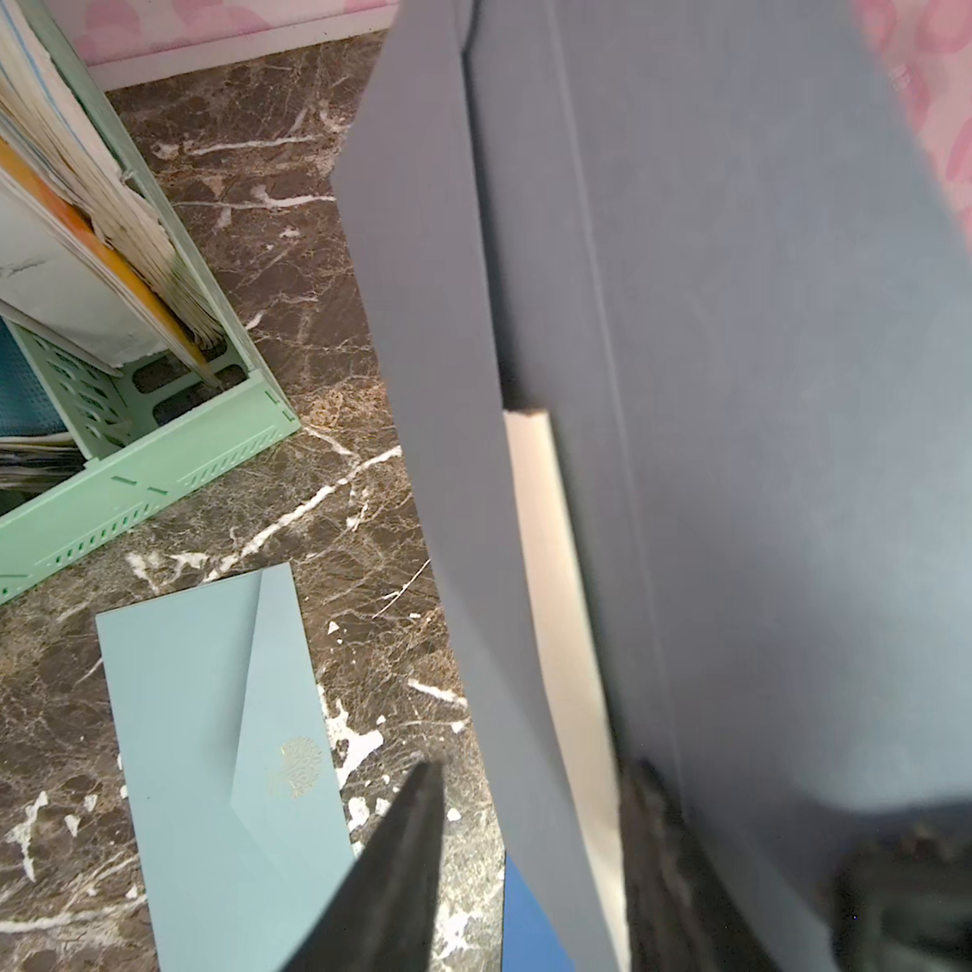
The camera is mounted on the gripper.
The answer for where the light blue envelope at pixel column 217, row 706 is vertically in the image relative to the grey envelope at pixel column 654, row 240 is down.
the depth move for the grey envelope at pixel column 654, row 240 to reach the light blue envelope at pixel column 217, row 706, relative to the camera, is farther
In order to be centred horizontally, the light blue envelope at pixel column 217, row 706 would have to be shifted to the right.
